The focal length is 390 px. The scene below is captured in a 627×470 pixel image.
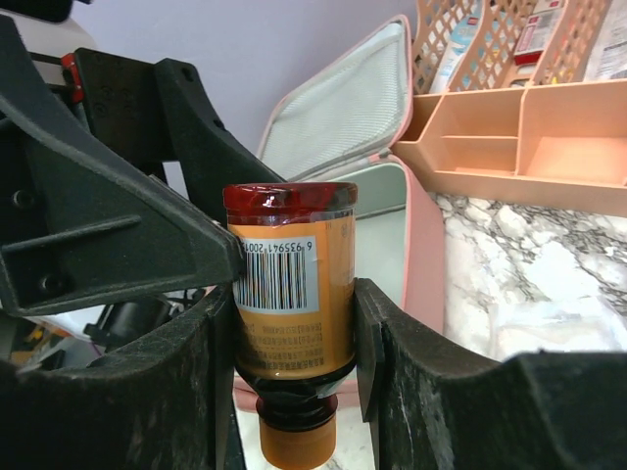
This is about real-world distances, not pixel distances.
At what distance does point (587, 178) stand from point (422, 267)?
0.512 ft

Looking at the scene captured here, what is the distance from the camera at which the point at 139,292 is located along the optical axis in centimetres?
12.2

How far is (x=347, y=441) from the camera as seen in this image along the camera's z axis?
13.88 inches

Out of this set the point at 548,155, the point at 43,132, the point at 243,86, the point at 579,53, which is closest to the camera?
the point at 43,132

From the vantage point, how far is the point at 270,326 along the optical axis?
11.4 cm

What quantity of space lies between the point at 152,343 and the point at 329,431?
78mm

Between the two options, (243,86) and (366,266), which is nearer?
(366,266)

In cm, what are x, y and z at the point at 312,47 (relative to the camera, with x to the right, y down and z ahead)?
(-0.5, -30.4, 61.5)

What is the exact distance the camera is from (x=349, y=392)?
30.3cm

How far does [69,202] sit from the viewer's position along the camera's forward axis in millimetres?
127

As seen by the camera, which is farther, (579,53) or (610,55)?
(579,53)

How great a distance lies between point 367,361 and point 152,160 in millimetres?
142

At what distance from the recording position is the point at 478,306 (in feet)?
1.135

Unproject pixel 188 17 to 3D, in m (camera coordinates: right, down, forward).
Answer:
(-0.180, -0.312, 0.542)

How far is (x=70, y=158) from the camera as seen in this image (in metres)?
0.116

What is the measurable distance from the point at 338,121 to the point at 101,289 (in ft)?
1.243

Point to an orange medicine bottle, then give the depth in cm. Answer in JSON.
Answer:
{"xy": [292, 284], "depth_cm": 11.3}

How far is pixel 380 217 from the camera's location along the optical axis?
465 mm
